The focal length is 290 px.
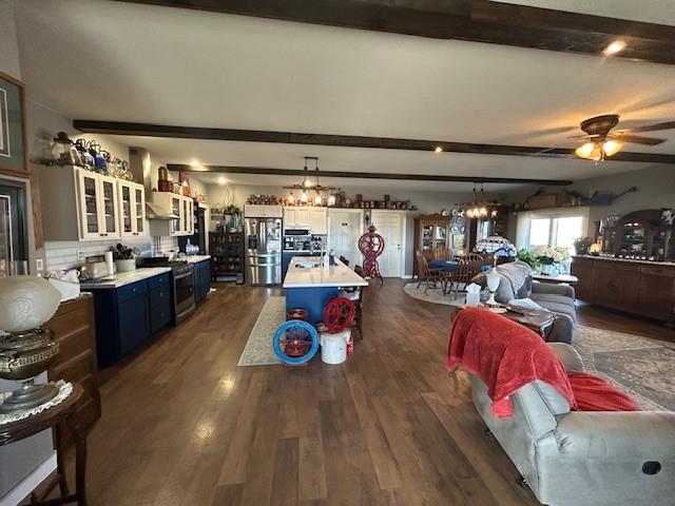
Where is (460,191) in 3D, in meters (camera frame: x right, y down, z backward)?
(3.54, -1.78, -8.32)

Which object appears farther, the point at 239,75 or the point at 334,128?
the point at 334,128

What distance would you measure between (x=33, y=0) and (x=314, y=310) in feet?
9.94

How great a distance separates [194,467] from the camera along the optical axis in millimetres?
1728

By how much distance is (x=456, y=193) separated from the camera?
333 inches

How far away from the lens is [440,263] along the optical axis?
623cm

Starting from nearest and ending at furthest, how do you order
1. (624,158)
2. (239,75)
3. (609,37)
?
(609,37), (239,75), (624,158)

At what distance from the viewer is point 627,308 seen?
4695 mm

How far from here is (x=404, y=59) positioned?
1933 mm

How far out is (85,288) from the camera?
9.47ft

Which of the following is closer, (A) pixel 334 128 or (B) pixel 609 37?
(B) pixel 609 37

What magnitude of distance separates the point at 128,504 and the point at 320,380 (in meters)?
1.55

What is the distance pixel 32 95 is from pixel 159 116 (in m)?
0.96

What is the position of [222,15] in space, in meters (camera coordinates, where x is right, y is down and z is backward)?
(-0.62, -1.28, -1.55)

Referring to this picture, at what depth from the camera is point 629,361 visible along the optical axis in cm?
315

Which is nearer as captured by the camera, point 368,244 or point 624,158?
point 624,158

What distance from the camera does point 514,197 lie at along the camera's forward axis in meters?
8.09

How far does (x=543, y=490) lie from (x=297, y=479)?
1.27 m

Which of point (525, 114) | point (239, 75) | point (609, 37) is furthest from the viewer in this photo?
point (525, 114)

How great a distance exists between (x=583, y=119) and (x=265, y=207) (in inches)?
234

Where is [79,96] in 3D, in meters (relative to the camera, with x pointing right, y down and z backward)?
(-2.28, -1.39, -2.55)

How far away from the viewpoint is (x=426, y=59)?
6.32 feet

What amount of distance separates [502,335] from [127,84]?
3.26 m
